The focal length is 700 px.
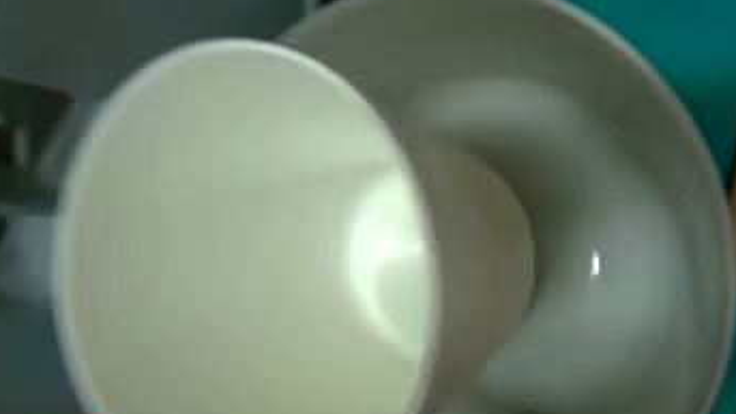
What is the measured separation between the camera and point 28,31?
0.13 metres

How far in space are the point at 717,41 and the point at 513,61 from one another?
4.6 centimetres

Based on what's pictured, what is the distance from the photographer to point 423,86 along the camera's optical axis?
0.547 ft

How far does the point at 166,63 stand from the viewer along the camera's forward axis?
0.382 feet

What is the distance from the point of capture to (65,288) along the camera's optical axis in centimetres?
12.4

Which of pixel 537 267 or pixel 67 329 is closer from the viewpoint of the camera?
pixel 67 329

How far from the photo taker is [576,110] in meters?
0.16

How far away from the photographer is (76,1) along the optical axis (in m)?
0.14

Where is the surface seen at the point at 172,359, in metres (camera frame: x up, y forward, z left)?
(-0.028, 0.128, 0.036)

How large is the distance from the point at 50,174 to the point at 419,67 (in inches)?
3.47

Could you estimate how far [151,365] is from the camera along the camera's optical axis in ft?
0.41

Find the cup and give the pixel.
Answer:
(230, 271)

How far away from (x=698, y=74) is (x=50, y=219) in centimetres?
15.6

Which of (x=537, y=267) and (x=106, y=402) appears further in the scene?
(x=537, y=267)

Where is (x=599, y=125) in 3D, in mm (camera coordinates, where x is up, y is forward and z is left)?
(19, 164, -55)

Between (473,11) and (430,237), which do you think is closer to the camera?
(430,237)

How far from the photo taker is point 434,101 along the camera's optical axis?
170 millimetres
